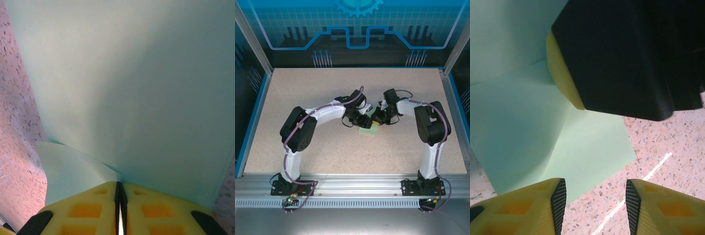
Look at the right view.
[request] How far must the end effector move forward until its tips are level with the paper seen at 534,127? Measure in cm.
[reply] 3.2cm
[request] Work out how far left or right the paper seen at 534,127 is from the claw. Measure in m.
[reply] Left: 0.037m
